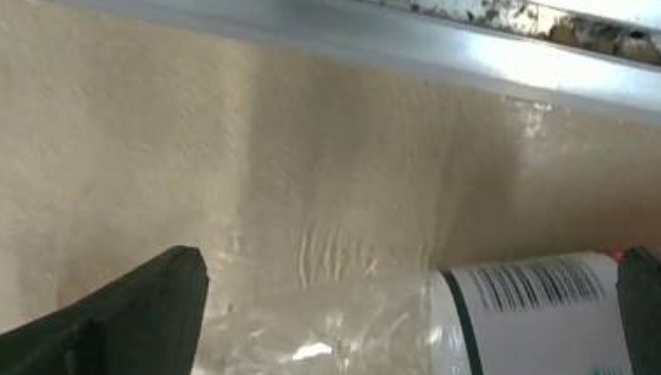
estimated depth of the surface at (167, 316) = 13 cm
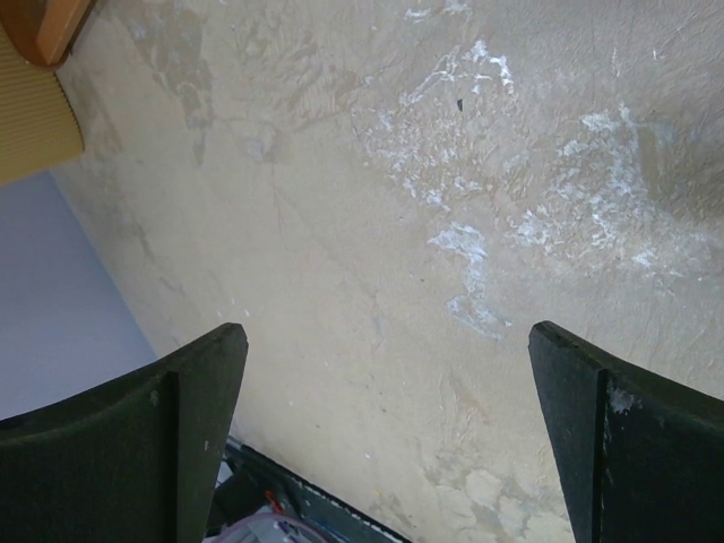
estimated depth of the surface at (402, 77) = 20 cm
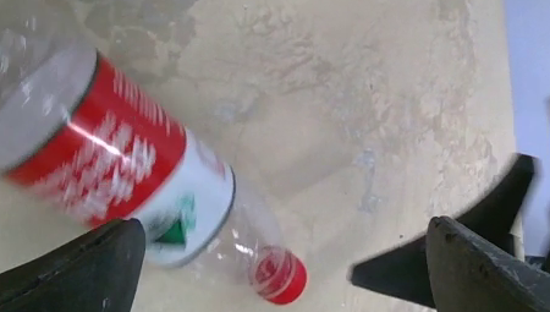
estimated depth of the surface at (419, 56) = 50 cm
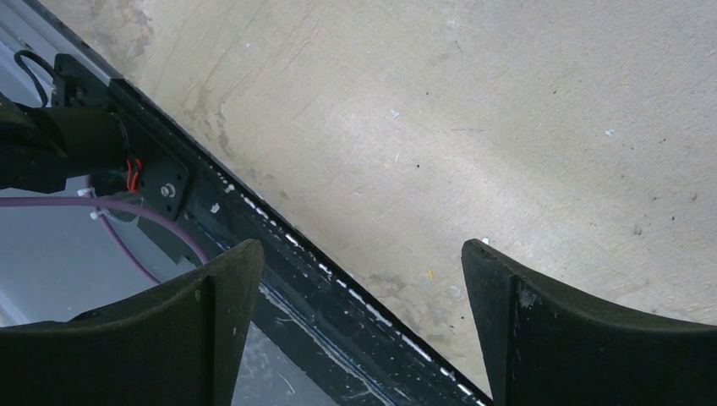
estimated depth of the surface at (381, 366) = 31 cm
